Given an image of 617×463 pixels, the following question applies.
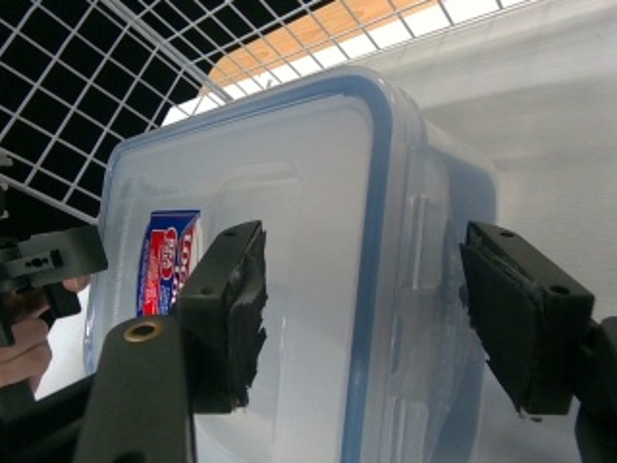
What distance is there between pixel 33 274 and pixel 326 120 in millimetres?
182

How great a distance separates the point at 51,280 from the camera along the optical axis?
0.676 feet

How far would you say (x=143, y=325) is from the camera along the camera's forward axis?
0.217 ft

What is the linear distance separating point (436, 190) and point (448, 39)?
18.6cm

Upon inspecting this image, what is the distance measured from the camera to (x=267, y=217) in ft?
0.38

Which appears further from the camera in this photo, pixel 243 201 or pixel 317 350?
pixel 243 201

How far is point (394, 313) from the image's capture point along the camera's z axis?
8.3 centimetres

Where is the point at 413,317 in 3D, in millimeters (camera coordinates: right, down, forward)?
(22, 18, 87)

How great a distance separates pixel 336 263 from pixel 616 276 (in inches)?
3.94

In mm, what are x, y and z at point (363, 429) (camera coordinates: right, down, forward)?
(10, 37, 78)

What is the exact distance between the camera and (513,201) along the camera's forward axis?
163 millimetres

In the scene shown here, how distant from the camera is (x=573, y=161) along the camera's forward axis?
154 millimetres

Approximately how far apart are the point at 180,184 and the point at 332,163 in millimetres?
105

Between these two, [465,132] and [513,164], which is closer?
[513,164]

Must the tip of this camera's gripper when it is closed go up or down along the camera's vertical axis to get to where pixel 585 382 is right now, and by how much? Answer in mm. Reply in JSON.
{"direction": "down", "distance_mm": 18}

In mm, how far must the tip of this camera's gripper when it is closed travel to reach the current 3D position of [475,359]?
57

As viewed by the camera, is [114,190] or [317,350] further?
[114,190]

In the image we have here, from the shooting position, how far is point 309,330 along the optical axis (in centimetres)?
9.2

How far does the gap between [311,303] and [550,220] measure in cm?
10.8

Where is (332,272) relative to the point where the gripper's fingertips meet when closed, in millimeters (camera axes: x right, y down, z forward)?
(-9, 2, -22)

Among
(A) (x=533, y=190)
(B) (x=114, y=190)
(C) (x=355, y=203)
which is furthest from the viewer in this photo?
(B) (x=114, y=190)

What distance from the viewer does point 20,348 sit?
256 mm

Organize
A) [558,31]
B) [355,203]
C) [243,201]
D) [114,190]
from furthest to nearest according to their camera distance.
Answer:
[114,190], [558,31], [243,201], [355,203]

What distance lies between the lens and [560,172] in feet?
0.51

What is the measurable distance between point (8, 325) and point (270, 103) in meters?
0.20

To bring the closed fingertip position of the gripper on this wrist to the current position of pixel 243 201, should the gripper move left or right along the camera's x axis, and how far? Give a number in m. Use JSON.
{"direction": "left", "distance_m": 0.034}

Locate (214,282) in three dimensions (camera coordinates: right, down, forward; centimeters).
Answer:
(-1.6, 0.9, 7.1)
